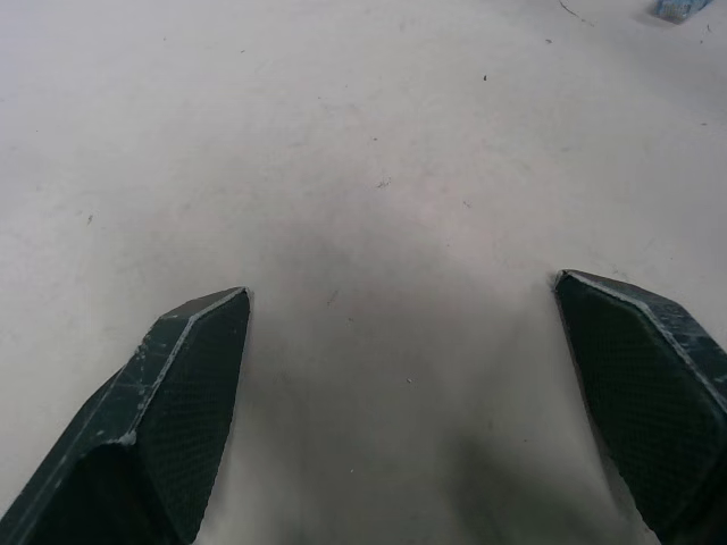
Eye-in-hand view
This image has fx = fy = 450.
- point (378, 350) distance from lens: 0.10 m
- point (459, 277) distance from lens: 0.11 m
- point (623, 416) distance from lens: 0.07 m
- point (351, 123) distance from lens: 0.13 m
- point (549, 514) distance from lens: 0.08 m
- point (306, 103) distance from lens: 0.14 m
